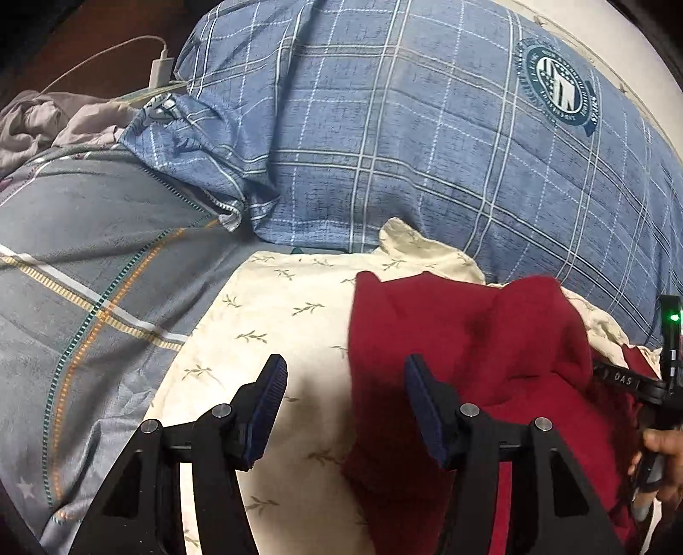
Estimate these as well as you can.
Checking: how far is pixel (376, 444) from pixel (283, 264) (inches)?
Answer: 7.6 in
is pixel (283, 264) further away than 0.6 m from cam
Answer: no
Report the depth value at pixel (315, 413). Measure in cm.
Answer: 14.5 cm
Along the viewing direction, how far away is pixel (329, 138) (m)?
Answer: 0.251 m
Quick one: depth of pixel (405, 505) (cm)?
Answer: 10.3 cm
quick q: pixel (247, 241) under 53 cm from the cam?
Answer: yes
